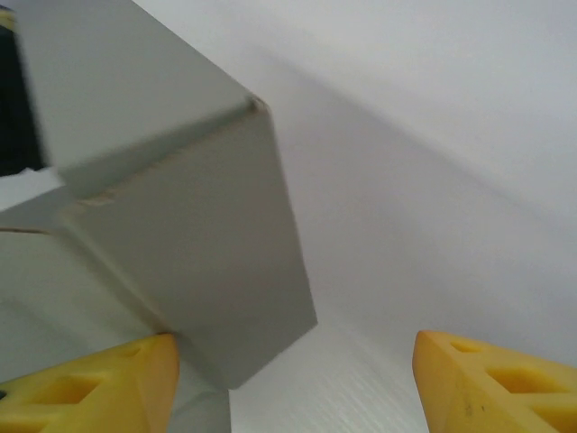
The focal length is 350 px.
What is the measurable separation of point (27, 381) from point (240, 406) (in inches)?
6.42

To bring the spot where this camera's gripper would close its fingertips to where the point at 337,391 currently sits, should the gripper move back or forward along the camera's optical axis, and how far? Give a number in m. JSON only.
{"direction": "forward", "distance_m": 0.110}

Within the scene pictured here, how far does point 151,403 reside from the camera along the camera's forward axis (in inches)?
3.11

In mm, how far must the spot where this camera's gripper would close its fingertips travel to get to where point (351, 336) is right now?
134

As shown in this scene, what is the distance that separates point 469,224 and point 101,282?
0.23m

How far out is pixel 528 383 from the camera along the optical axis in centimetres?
7.1

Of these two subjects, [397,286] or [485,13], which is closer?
[397,286]

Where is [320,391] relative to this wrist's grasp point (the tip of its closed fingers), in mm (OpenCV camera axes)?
(17, 67, 112)

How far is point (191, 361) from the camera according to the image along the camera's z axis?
10.9 centimetres

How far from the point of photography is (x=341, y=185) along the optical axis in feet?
0.87

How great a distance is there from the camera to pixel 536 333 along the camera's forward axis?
20.0 centimetres

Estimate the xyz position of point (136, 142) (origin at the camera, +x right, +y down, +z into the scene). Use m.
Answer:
(-0.027, -0.013, 0.062)

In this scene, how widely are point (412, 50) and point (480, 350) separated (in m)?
0.31

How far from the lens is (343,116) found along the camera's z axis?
29.5 cm

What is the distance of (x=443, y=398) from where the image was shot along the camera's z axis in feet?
0.26

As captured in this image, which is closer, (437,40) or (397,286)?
(397,286)

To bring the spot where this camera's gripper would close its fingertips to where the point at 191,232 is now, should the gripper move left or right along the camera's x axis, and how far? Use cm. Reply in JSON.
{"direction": "left", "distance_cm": 2.3}

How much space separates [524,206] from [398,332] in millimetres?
122

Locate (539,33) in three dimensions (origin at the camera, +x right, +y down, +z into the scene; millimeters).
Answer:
(215, -157, 300)

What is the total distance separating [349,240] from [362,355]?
7.5cm

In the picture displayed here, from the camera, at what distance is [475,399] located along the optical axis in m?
0.07

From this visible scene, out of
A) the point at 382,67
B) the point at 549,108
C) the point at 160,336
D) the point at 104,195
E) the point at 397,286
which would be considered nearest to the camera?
the point at 104,195

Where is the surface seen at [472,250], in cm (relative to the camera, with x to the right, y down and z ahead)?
(11.9, 2.2, 22.7)

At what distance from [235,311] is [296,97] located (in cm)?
24.9

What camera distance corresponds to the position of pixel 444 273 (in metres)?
0.22

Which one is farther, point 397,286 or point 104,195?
point 397,286

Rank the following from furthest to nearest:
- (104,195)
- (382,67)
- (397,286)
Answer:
1. (382,67)
2. (397,286)
3. (104,195)
